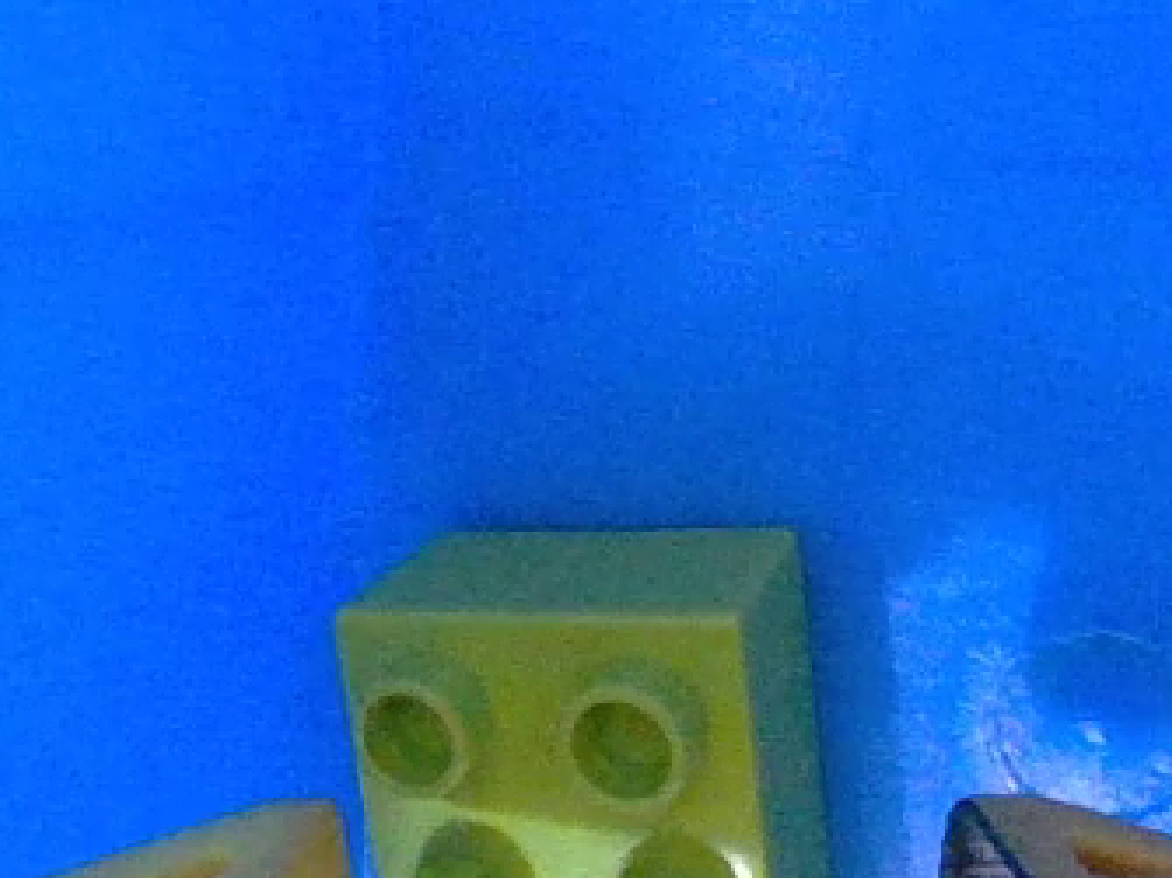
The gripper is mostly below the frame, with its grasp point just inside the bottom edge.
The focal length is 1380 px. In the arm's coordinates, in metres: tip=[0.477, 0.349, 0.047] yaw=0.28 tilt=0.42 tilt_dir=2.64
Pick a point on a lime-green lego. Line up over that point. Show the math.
Lime-green lego: at (579, 708)
Going straight down, the gripper lands at: (649, 872)
Error right in the image ≈ -0.005 m
Error up in the image ≈ 0.012 m
Image right, in the arm's axes = (cos(yaw), sin(yaw)) = (cos(0.28), sin(0.28)) = (0.961, 0.276)
Image up, in the arm's axes = (-sin(yaw), cos(yaw)) = (-0.276, 0.961)
Move = error right * image right + error up * image up = -0.005 * (0.961, 0.276) + 0.012 * (-0.276, 0.961) = (-0.008, 0.010) m
New position = tip + move = (0.477, 0.349) + (-0.008, 0.010) = (0.469, 0.359) m
Distance to move = sqrt((-0.008)^2 + 0.010^2) = 0.013 m
Lined up to begin with (within 0.02 m)? 0.013 < 0.02, so yes
